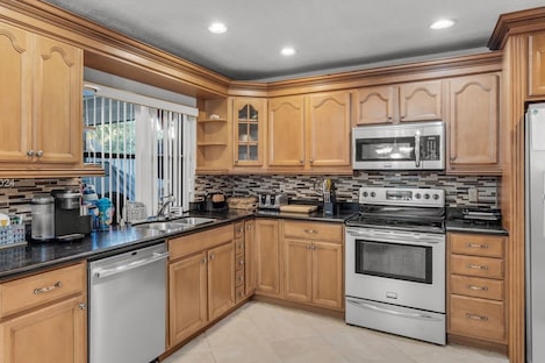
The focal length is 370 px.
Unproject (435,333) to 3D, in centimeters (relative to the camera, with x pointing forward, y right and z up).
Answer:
(307, 127, -120)

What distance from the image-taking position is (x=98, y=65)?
8.77ft

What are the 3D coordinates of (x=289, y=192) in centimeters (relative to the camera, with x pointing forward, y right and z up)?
(436, 19, -13)

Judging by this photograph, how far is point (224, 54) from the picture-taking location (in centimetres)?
347

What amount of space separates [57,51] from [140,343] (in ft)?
6.21

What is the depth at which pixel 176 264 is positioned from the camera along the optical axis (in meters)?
2.70

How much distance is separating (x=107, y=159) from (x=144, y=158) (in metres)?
0.42

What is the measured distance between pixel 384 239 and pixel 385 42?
168 cm

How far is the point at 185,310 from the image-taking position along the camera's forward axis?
9.24 feet

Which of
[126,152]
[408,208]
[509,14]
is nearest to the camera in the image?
[509,14]

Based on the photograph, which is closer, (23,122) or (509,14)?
(23,122)

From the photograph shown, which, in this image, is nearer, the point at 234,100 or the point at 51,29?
the point at 51,29

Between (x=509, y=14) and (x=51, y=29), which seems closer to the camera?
(x=51, y=29)

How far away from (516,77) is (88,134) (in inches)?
123

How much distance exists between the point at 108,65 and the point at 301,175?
2278 millimetres

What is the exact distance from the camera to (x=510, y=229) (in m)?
2.84

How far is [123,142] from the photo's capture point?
310 centimetres

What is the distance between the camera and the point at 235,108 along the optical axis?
4050mm

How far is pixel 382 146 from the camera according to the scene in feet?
11.7

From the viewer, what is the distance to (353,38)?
320 cm

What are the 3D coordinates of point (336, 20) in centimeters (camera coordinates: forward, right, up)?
(280, 46, 118)

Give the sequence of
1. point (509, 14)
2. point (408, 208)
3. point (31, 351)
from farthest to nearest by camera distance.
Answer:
point (408, 208) → point (509, 14) → point (31, 351)

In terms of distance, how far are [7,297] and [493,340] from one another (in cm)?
323
